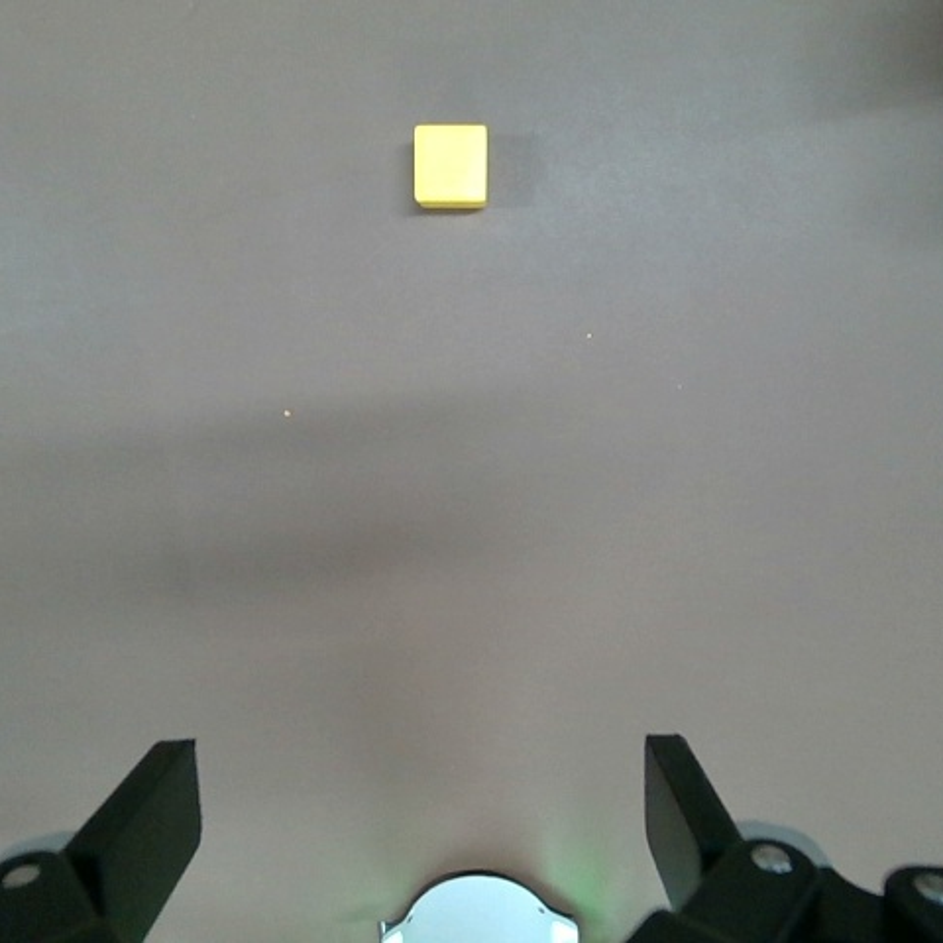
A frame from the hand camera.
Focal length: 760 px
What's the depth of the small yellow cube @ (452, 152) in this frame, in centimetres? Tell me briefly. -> The small yellow cube @ (452, 152) lies at roughly 51.7 centimetres from the camera.
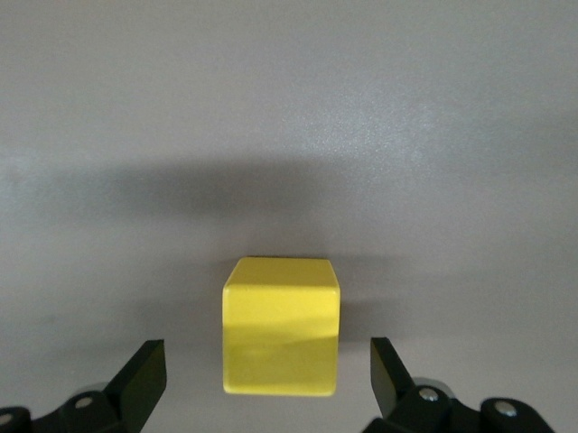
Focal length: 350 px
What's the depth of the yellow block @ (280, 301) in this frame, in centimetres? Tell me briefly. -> The yellow block @ (280, 301) lies at roughly 14.9 centimetres from the camera.
